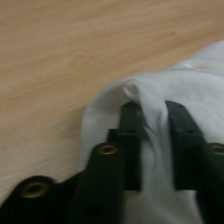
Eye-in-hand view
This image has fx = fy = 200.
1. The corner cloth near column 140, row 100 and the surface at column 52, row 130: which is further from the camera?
It would be the surface at column 52, row 130.
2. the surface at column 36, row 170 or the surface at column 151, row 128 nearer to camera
The surface at column 151, row 128, I think.
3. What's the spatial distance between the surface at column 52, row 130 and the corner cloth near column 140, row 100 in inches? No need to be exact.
About 3 inches.
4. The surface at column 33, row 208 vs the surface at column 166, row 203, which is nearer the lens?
The surface at column 33, row 208 is the nearer one.
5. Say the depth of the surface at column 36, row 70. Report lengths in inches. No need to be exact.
About 7 inches from the camera.
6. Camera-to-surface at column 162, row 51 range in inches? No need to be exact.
It's 7 inches away.
